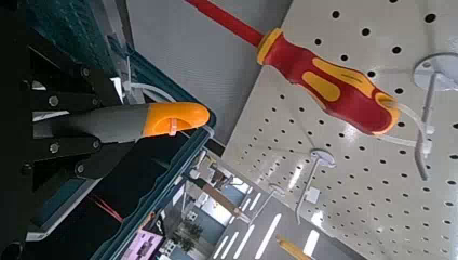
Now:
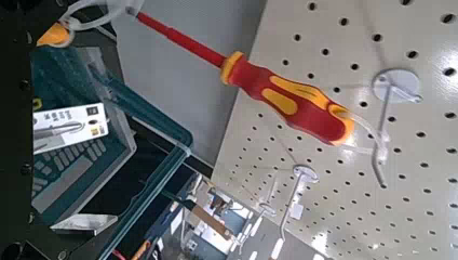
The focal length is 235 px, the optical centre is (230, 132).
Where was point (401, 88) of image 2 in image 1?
[447, 75]
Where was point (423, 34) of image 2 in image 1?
out of view
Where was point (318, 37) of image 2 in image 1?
[360, 15]
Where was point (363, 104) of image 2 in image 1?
[398, 91]
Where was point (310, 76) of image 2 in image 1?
[343, 58]
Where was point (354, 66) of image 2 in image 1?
[396, 49]
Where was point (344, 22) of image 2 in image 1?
[393, 0]
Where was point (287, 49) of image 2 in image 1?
[323, 27]
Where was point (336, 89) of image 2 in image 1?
[371, 73]
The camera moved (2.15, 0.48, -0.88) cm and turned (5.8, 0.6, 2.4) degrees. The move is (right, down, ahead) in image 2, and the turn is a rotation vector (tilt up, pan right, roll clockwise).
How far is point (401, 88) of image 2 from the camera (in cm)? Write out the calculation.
Same point in image 1: (447, 75)
Lens distortion: small
With the camera's turn undone = (447, 75) rotated by (-5.8, -0.6, -2.4) degrees = (436, 91)
Parallax in x = 436 - 401 = 35 px
Pixels from centre = 436 - 230 = 206 px
Depth = (focal length × move right - pixels from centre × move ahead) / parallax = (235 × 2.15 - 206 × (-0.88)) / 35 = (505.25 - (-181.28)) / 35 = 686.53 / 35 = 19.6 cm
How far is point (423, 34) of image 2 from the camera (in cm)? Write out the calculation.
Same point in image 1: out of view, so can't triangulate
Estimated depth ≈ 16.9 cm
